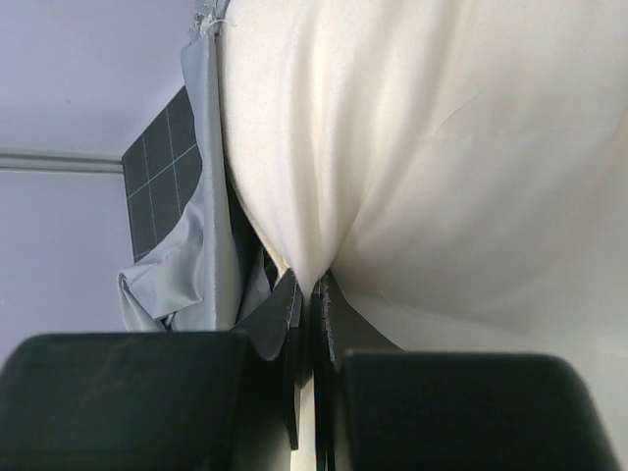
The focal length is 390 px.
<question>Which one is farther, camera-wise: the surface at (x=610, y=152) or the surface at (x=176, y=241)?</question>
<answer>the surface at (x=176, y=241)</answer>
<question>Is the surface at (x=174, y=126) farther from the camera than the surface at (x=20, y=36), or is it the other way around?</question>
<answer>the surface at (x=174, y=126)</answer>
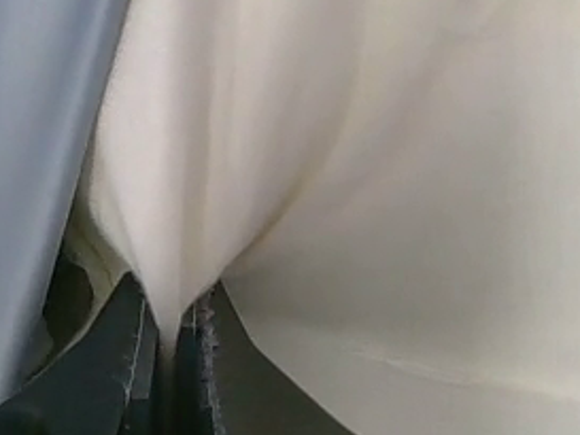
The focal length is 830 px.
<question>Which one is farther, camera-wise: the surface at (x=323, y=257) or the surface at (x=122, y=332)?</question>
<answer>the surface at (x=323, y=257)</answer>
